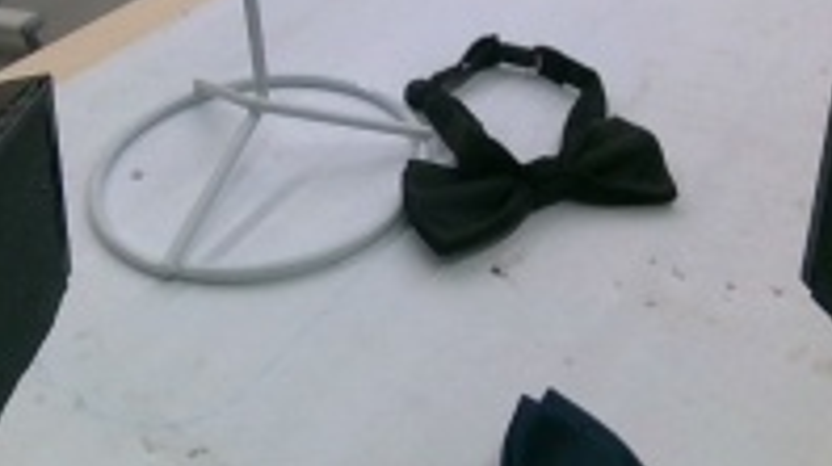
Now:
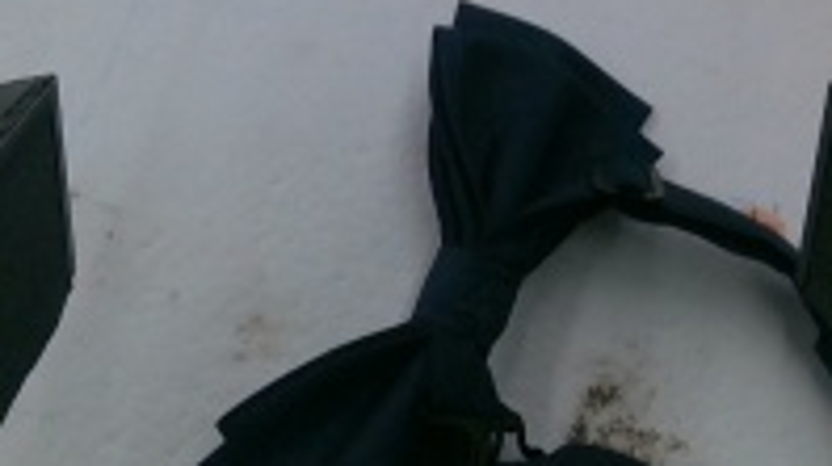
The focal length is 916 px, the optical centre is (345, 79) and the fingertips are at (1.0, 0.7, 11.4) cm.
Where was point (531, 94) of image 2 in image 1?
out of view
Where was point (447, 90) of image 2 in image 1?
[516, 446]
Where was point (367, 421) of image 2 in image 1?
out of view
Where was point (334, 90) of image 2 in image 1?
[431, 437]
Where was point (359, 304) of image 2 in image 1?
out of view
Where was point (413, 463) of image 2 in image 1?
out of view
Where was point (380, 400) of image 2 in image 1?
out of view
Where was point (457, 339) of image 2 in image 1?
out of view
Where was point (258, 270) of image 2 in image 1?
out of view
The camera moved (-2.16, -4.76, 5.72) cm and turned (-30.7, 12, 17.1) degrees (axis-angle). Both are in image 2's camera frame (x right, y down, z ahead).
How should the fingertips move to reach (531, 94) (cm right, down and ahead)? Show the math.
In image 1: out of view, so can't triangulate
Depth by eye ≈ 18.7 cm
Right of the camera = (x - centre x) * depth / focal length = (531 - 345) * 18.7 / 916 = 3.8 cm
Down from the camera = (y - centre y) * depth / focal length = (94 - 79) * 18.7 / 916 = 0.3 cm
Offset = (right, down, depth) - fingertips = (3.8, 0.3, 18.7) - (1.0, 0.7, 11.4) = (2.8, -0.4, 7.3) cm
Between the fingers? no
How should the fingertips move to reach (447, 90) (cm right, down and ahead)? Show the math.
In image 1: (516, 446)
Lens distortion: small
Without the rotation = (516, 446) rotated by (30.7, -12, -17.1) degrees = (338, -94)
Shift in y = -94 - 90 = -184 px
Pixels from centre = -94 - 79 = -173 px
Depth = (focal length * move down - pixels from centre * move ahead) / shift = (916 * (-4.76) - (-173) * 5.72) / (-184) = (-4360.16 - (-989.56)) / (-184) = -3370.6 / (-184) = 18.3 cm
Right of the camera = (x - centre x) * depth / focal length = (447 - 345) * 18.3 / 916 = 2.0 cm
Down from the camera = (y - centre y) * depth / focal length = (90 - 79) * 18.3 / 916 = 0.2 cm
Offset = (right, down, depth) - fingertips = (2.0, 0.2, 18.3) - (1.0, 0.7, 11.4) = (1.0, -0.5, 6.9) cm
Between the fingers? no
